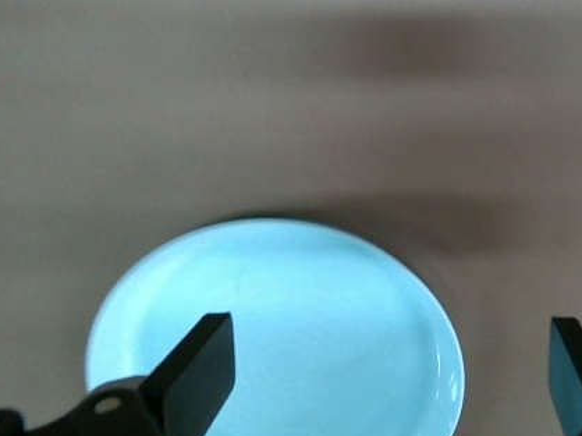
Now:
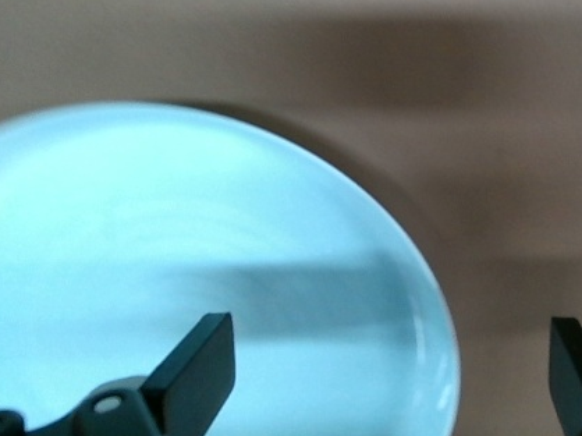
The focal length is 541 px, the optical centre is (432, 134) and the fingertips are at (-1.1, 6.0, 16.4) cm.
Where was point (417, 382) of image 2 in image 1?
[439, 382]
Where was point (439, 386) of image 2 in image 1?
[454, 384]
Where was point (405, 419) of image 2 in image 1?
[429, 408]
